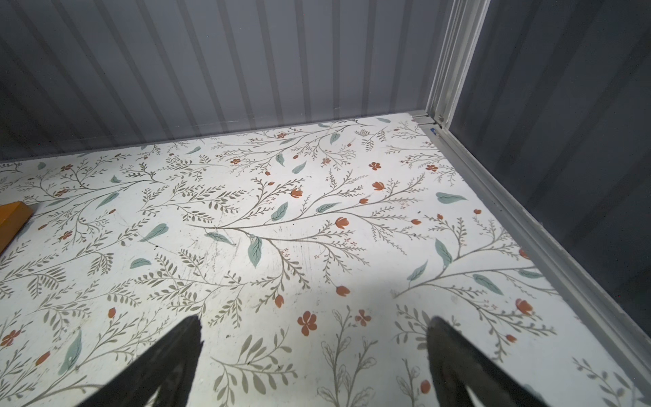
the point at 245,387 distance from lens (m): 0.16
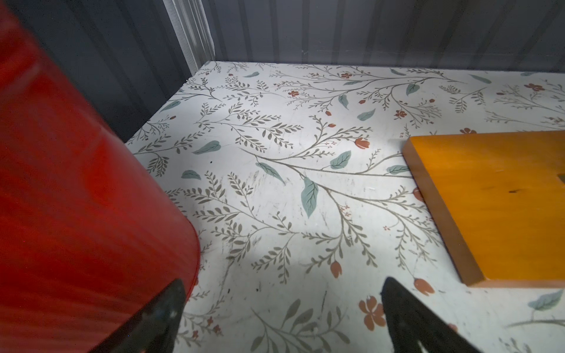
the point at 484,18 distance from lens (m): 0.29
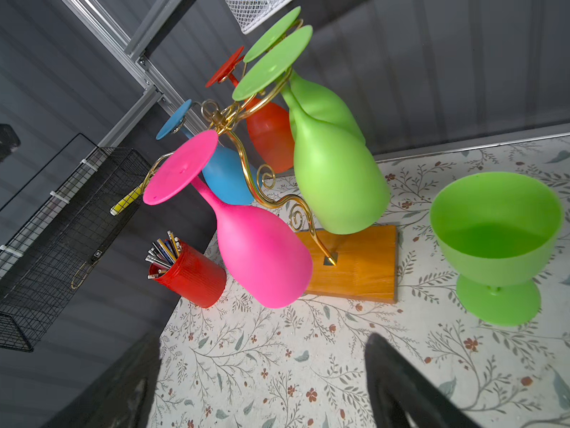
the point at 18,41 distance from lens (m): 0.43
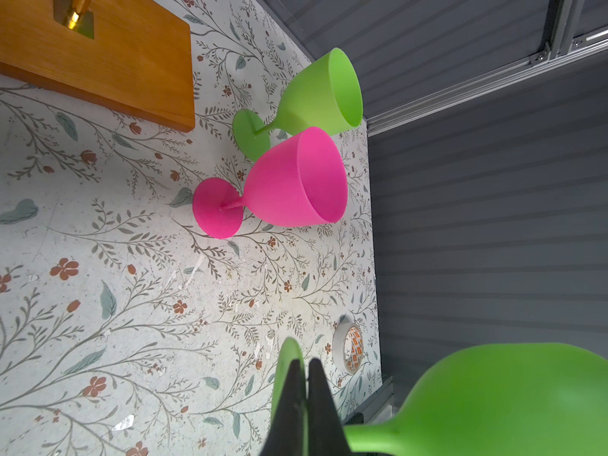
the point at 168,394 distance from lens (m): 0.26
